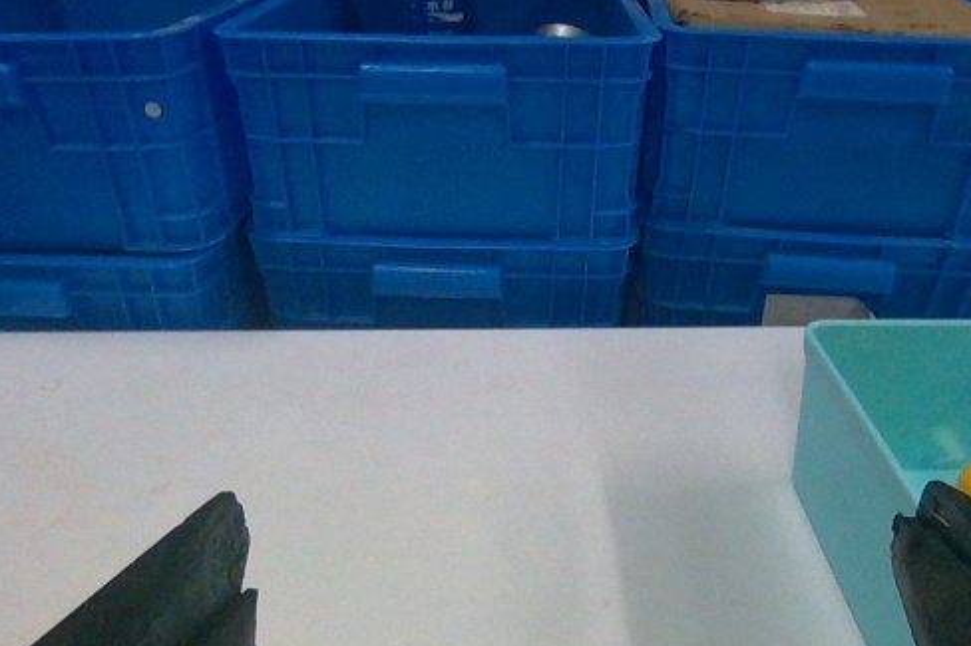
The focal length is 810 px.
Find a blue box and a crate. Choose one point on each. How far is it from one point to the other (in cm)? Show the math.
Blue box: pixel (388, 283), depth ≈ 64.4 cm
Crate: pixel (496, 132), depth ≈ 59.1 cm
Offset across the image ≈ 13.9 cm
Depth offset = 64.4 - 59.1 = 5.3 cm
Straight-line distance = sqrt(offset across the image^2 + depth offset^2) = sqrt(13.9^2 + 5.3^2) = 14.9 cm
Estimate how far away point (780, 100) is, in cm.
60.8
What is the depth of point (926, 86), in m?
0.58
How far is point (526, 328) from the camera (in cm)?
67.5
